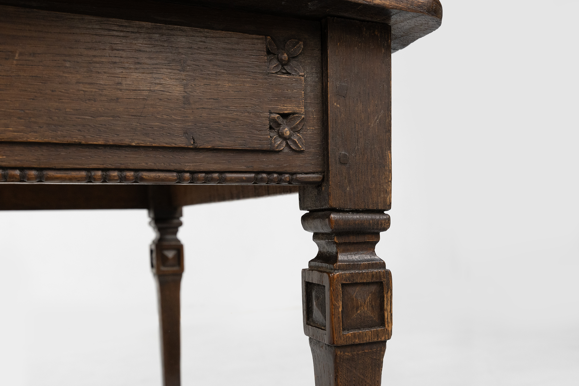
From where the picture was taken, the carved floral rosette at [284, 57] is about 793 millimeters away.
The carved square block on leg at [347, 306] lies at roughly 813 millimeters from the camera.
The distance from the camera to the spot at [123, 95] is 734 millimeters.
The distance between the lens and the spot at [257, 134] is 781 millimeters.
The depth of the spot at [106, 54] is 731 millimeters.
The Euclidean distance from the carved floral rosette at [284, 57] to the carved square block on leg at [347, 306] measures 232 millimeters.
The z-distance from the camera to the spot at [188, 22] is 762 millimeters.
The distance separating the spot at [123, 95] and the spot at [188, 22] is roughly 87 millimeters.
